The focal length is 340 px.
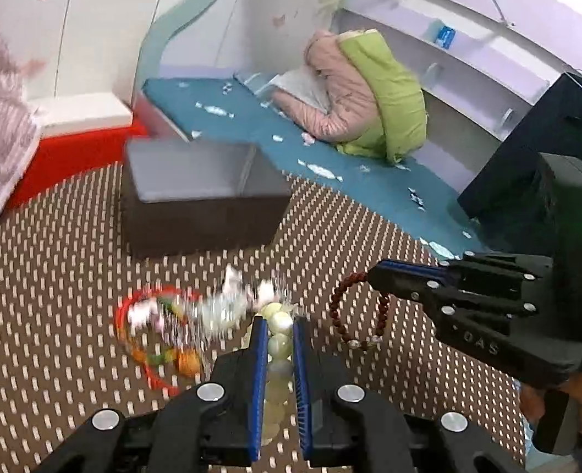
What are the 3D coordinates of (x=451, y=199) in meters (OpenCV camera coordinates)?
(0.774, -0.181, 1.493)

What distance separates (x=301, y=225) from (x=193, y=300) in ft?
0.602

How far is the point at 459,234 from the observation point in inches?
48.64

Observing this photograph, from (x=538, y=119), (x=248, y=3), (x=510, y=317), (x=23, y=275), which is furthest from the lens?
(x=248, y=3)

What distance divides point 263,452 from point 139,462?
15.5cm

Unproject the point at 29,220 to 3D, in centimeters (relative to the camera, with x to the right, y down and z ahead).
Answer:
(-24.5, -1.6, 24.8)

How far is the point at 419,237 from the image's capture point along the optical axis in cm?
109.7

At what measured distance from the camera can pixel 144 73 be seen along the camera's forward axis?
1299 mm

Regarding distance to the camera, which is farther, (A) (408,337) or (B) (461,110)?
(B) (461,110)

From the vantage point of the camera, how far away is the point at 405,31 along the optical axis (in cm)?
146.9

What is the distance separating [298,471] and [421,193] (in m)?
1.395

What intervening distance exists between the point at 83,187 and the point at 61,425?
248 millimetres

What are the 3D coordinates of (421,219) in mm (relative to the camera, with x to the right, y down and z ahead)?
(493, -64, 1206)

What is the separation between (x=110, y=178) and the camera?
336 millimetres

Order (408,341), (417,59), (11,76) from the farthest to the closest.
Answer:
(417,59) → (11,76) → (408,341)

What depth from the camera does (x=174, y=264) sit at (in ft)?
0.923

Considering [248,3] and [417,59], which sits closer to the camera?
[248,3]

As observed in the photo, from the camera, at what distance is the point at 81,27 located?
0.965m

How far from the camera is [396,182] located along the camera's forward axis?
139.1 cm

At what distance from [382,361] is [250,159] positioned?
0.230 metres

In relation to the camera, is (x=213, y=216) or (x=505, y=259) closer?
(x=505, y=259)

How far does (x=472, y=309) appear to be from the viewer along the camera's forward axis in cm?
15.8

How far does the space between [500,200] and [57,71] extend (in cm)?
187.6
